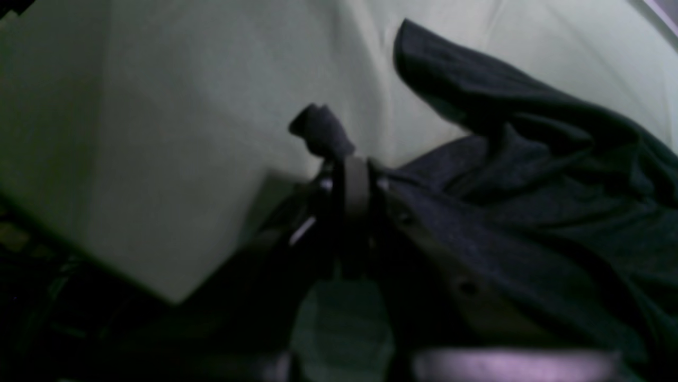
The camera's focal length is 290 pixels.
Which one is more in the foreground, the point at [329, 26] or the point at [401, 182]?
point at [401, 182]

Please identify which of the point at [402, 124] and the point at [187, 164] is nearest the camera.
point at [187, 164]

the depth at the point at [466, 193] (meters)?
0.219

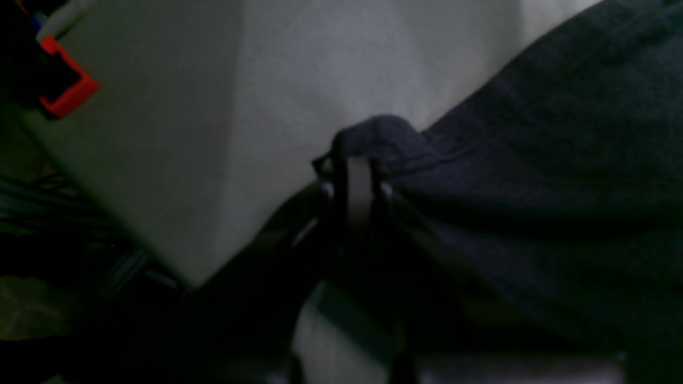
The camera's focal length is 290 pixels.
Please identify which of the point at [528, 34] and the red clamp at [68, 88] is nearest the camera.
red clamp at [68, 88]

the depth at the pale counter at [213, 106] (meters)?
0.166

